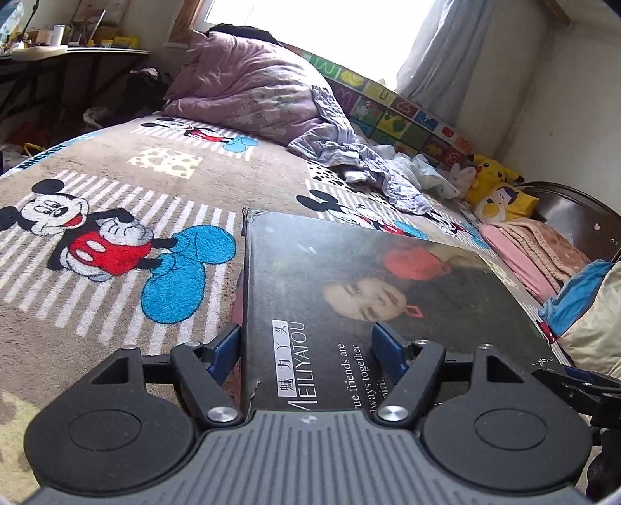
Operator: The purple duvet at 248,85 from the dark printed lid at 349,295, distance (cm)?
Robot: 99.1 centimeters
Operator: Compare the depth of the surface at 217,112 and the dark printed lid at 349,295; which is closer to the camera?
Robot: The dark printed lid at 349,295
Operator: What is the direct line distance between the surface at 307,296 and the Mickey Mouse blanket at 116,248 (cm)?
Robot: 24.9 centimeters
Operator: I want to know how far the Mickey Mouse blanket at 116,248 is from the camera. Measure in cm.
Robot: 27.6 centimeters
Operator: By how much does the camera's distance to the surface at 434,194 exceed its distance to the surface at 307,296 (cm)?
Robot: 121.1 centimeters
